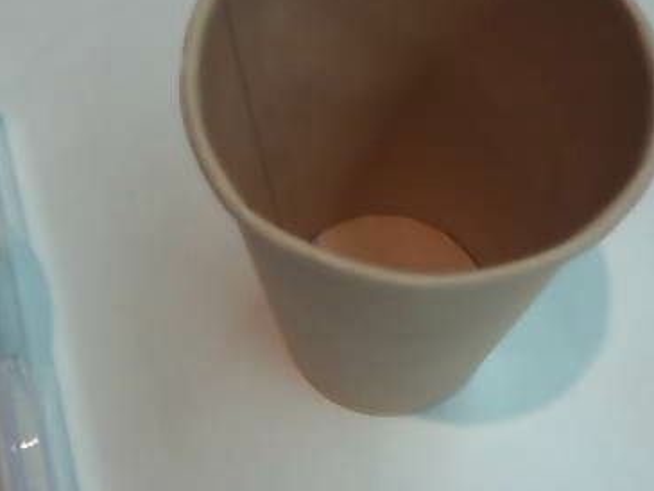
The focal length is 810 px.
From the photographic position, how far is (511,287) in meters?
0.115

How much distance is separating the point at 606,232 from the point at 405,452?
0.096 metres

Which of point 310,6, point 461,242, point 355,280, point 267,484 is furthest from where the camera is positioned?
point 461,242

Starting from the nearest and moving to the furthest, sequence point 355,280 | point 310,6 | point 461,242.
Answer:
1. point 355,280
2. point 310,6
3. point 461,242

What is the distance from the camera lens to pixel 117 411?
196 millimetres

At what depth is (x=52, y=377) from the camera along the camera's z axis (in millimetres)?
201

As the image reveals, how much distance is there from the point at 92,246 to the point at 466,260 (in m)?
0.100

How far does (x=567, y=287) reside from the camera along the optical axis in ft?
0.690

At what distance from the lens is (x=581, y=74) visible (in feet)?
0.468

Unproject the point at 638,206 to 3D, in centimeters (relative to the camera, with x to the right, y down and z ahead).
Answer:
(8.4, -1.0, 22.1)

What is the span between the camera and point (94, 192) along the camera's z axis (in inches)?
8.94

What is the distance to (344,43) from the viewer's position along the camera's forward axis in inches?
6.28

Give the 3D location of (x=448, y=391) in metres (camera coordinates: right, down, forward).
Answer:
(0.028, 0.033, 0.185)

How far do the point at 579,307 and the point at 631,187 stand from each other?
0.099 metres

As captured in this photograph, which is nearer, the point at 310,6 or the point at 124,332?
the point at 310,6

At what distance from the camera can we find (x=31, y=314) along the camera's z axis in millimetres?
209

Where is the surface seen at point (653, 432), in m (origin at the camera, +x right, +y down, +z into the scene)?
(0.076, 0.044, 0.192)

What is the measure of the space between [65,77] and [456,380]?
15.2 centimetres

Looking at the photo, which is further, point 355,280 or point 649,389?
point 649,389

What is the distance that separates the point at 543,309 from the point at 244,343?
7.6 centimetres

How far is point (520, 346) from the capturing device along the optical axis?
0.203 meters

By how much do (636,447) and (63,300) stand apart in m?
0.145
